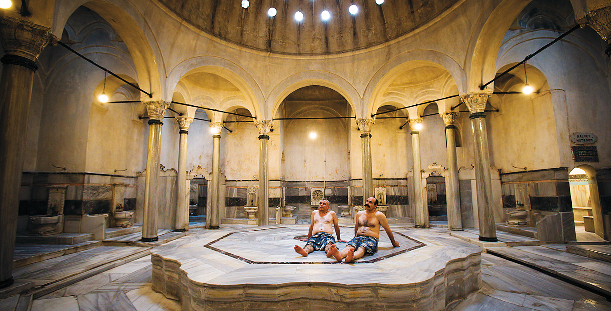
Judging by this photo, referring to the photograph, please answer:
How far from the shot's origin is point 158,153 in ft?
28.2

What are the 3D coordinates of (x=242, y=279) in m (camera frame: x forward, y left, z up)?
(3.66, 0.85, -1.67)

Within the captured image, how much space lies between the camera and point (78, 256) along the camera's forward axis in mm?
7129

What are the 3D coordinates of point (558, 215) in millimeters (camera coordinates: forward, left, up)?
(8164, -7584, -1807)

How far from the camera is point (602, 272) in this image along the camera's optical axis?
17.8 feet

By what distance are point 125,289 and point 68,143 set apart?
7.04 m

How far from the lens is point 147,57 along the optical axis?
816cm

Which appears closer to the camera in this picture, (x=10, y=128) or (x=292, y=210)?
(x=10, y=128)

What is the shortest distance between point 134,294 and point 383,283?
14.1 ft

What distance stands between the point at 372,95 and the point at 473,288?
25.8 ft

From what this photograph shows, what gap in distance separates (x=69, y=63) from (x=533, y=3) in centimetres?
1590

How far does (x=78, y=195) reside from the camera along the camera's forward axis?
9.19 metres

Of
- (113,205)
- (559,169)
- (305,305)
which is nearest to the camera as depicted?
(305,305)

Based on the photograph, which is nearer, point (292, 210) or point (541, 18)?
point (541, 18)

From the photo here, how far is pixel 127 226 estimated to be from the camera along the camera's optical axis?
10281mm

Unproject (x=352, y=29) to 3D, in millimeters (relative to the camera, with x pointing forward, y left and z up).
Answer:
(11102, -1921, 5133)

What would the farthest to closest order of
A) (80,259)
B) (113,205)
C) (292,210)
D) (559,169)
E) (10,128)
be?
(292,210)
(113,205)
(559,169)
(80,259)
(10,128)

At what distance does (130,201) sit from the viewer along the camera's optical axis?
11.4 m

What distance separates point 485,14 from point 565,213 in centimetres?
640

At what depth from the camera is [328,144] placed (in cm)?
1590

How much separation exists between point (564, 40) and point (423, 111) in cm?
587

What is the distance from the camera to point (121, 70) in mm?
10195
